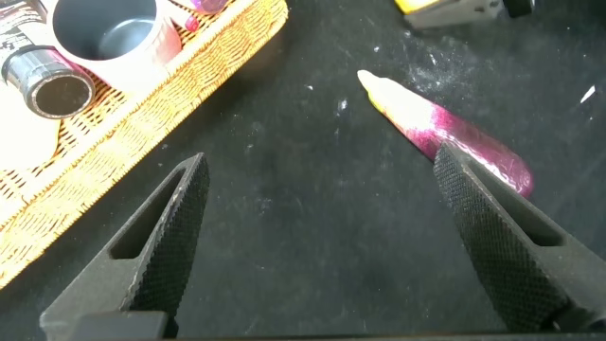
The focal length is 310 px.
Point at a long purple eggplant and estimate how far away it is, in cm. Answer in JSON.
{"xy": [426, 122], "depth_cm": 25.2}
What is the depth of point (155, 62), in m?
0.253
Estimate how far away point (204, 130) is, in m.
0.285
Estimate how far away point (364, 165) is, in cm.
27.7
